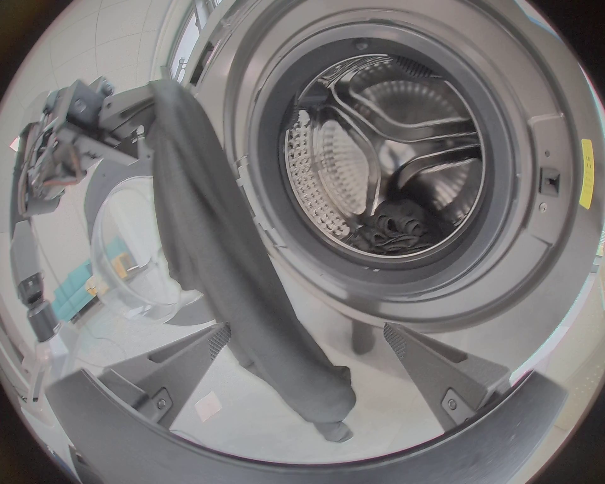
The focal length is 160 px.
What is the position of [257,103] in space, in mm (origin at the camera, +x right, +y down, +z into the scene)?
(-60, -180, 170)

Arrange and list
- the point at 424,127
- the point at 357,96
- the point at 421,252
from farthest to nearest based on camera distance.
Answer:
1. the point at 357,96
2. the point at 424,127
3. the point at 421,252

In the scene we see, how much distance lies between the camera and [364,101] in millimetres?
323

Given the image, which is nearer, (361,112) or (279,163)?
(279,163)

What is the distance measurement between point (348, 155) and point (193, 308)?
0.559 meters

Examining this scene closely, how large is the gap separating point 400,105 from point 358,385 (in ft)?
2.256

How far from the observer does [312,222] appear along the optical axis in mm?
327

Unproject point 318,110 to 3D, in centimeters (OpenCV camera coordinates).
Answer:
(4.5, -37.8, 39.3)

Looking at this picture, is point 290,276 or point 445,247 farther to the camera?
point 290,276

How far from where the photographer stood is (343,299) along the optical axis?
0.271 m

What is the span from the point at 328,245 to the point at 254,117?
246mm

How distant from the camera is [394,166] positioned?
1.154ft

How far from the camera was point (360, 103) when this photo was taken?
1.091ft

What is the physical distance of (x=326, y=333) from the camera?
15.17 inches

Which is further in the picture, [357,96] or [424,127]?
[357,96]

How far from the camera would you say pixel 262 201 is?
0.274 metres

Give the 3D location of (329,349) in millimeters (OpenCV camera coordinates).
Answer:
(79, 323, 432)

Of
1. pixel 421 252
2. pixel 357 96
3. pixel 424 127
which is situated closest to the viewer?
pixel 421 252

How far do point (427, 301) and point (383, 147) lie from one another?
1.181ft

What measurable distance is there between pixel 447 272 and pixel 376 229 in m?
0.157

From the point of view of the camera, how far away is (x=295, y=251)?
11.38 inches

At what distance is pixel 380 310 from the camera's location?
0.743ft

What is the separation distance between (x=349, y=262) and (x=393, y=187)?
0.250 metres
